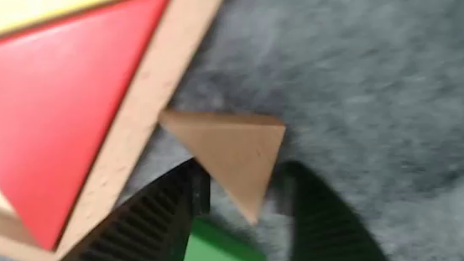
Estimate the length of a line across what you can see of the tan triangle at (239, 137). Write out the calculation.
Actual size ~ 2.3 cm
Edges: (205, 170), (265, 115)
Size in pixels = sqrt((265 - 205)**2 + (170 - 115)**2) = 81 px
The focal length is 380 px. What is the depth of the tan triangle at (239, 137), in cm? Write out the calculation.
Depth = focal length * actual size / size in pixels = 380 * 2.3 / 81 = 10.8 cm
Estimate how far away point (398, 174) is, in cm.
11.8
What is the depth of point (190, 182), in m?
0.111
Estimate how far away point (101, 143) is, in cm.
10.9
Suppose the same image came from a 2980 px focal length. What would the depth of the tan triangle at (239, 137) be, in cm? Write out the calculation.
Depth = focal length * actual size / size in pixels = 2980 * 2.3 / 81 = 84.6 cm
